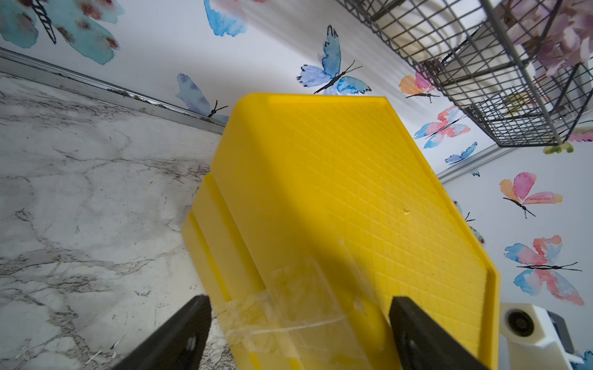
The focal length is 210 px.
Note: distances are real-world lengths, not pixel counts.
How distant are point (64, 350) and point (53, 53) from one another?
12.69 inches

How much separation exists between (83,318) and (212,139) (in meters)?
0.25

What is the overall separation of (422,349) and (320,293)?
0.04 metres

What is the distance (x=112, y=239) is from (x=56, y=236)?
4.2cm

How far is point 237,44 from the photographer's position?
11.37 inches

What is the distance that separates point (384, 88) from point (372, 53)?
0.256 feet

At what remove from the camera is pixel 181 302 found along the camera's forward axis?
0.23 m

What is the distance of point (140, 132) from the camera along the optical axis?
0.947 ft

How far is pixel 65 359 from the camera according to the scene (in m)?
0.18

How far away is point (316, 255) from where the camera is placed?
92 mm

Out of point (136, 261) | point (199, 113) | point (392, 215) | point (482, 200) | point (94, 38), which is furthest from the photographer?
point (482, 200)

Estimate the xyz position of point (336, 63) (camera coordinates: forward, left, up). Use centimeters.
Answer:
(33.4, -6.1, 18.9)

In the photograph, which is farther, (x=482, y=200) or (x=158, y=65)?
(x=482, y=200)

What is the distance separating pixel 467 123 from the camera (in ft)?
1.68

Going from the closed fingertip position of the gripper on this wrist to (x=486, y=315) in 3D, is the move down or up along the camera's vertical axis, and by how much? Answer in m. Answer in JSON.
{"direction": "down", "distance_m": 0.036}

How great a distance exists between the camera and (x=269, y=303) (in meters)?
0.14

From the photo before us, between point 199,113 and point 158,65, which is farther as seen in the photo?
point 199,113

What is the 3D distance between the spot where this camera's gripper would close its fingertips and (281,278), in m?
0.02

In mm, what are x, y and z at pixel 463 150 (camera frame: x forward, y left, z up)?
(611, -483, 106)

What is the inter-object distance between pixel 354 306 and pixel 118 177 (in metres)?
0.30

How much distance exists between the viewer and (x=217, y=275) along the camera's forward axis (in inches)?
7.70

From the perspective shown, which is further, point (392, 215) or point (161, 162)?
point (161, 162)

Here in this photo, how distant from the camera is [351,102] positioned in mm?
169

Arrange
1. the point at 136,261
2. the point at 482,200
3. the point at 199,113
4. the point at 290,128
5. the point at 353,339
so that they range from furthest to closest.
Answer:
the point at 482,200 → the point at 199,113 → the point at 136,261 → the point at 290,128 → the point at 353,339

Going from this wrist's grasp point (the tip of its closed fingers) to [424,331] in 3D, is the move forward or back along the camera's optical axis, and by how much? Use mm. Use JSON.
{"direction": "back", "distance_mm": 26}

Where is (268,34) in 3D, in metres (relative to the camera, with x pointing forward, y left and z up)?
(0.285, 0.042, 0.199)

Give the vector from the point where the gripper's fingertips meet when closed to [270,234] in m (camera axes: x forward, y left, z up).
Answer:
(0.016, 0.016, 0.027)
